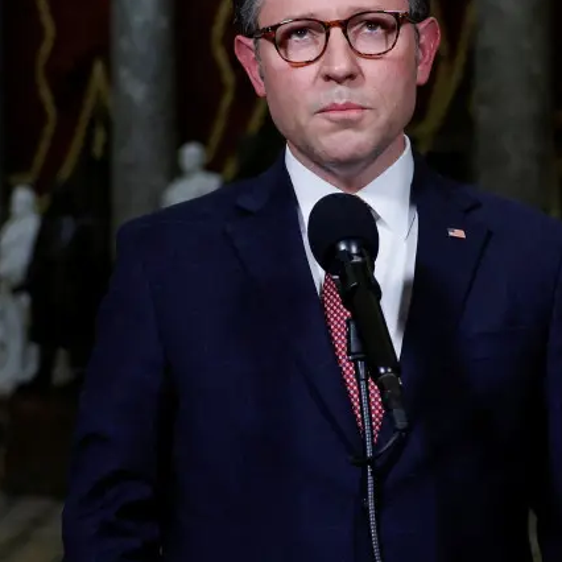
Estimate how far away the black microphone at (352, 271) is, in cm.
162.5
